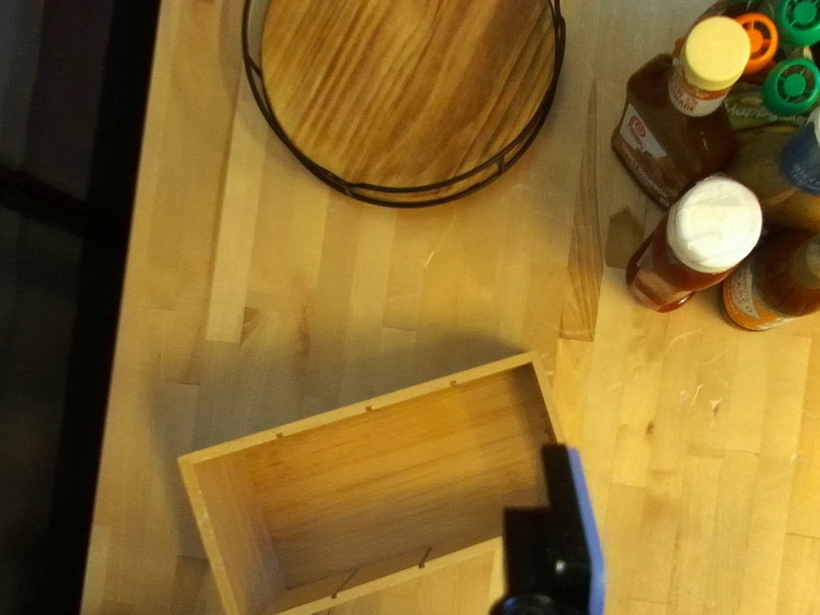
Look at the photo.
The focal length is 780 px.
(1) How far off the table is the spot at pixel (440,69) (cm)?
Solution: roughly 2.4 cm
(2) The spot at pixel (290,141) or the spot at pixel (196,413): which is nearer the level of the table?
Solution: the spot at pixel (196,413)
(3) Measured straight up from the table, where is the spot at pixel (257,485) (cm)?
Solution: roughly 1.5 cm
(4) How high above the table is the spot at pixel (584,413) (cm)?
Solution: roughly 0.0 cm
